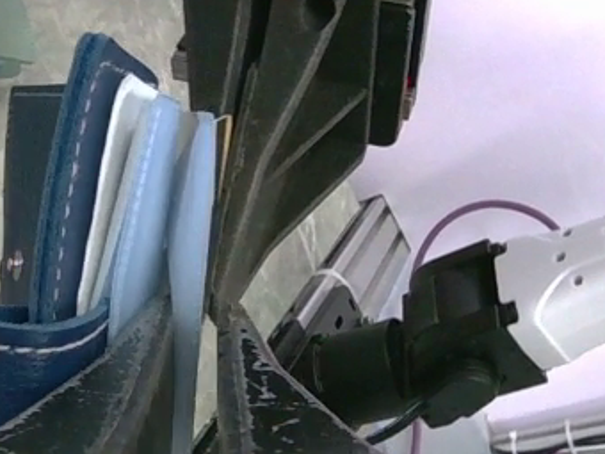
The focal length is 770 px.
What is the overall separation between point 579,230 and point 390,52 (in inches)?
10.24

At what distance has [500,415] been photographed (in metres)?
0.823

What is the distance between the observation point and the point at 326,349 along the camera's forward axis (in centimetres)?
50.8

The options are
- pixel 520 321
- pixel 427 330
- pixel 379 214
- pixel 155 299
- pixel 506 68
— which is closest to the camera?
pixel 155 299

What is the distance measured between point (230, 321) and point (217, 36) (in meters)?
0.090

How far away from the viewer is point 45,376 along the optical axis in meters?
0.114

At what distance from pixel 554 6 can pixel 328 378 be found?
0.380 m

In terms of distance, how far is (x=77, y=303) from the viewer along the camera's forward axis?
12.6cm

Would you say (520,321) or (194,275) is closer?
(194,275)

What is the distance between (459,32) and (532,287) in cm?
33.1

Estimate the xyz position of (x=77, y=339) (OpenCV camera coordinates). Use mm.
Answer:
(-36, 18, 118)

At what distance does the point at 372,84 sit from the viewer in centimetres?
22.0

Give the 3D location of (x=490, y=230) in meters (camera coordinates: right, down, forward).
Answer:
(0.180, 0.003, 0.764)

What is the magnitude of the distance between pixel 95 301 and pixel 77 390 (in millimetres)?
35

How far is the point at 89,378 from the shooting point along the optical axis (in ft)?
0.324

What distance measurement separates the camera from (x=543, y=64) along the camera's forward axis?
685 mm

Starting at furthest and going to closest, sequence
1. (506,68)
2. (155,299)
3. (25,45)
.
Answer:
(506,68)
(25,45)
(155,299)

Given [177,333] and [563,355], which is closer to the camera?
[177,333]

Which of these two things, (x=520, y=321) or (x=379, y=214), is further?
(x=379, y=214)

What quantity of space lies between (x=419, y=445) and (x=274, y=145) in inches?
19.85

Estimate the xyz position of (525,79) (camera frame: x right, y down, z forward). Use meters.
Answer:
(0.194, -0.130, 0.694)

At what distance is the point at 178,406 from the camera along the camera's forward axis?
13.6 cm

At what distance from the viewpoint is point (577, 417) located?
78.4 cm
